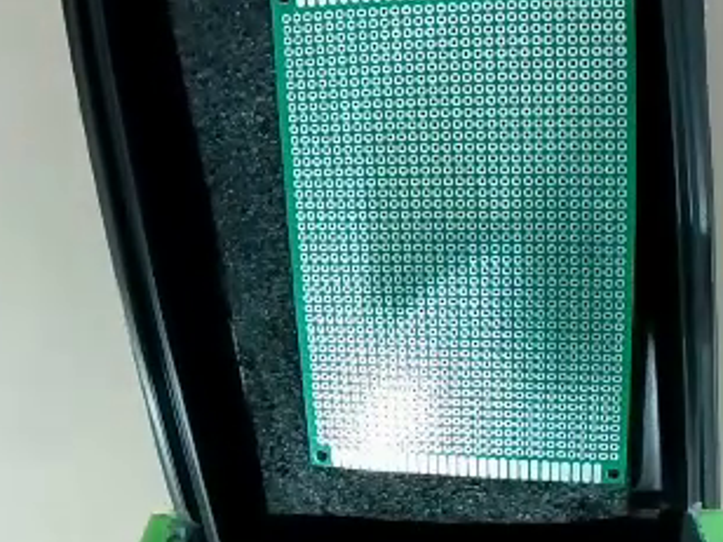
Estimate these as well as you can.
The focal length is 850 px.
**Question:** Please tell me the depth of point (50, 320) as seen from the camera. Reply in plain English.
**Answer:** The range from the camera to point (50, 320) is 24.9 cm.

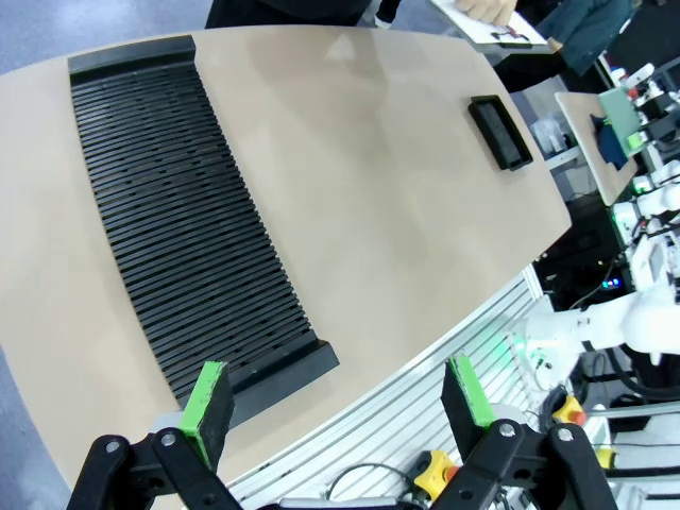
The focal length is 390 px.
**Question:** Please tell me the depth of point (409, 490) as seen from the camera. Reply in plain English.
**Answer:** The range from the camera to point (409, 490) is 63.2 cm.

